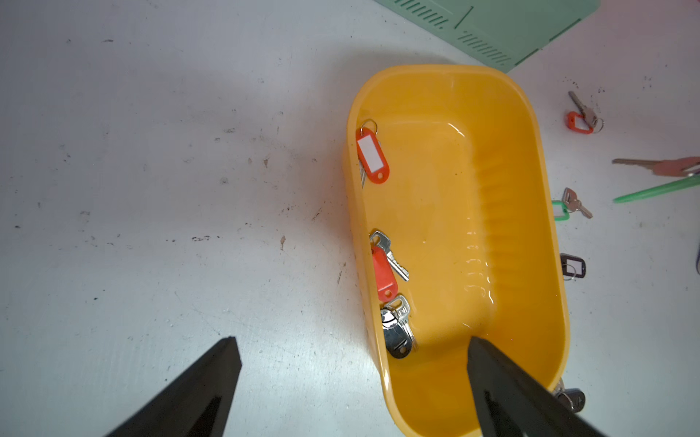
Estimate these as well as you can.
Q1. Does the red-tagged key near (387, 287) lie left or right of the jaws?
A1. Right.

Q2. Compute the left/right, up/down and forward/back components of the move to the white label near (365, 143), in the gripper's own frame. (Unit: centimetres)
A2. Right by 1.3 cm, up by 4.3 cm, forward by 15.9 cm.

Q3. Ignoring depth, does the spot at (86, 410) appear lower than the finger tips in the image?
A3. Yes.

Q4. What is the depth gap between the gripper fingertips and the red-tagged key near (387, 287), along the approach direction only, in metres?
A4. 0.101 m.

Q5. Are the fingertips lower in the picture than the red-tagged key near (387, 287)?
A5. Yes.

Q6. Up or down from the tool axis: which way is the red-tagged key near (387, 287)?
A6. Down.

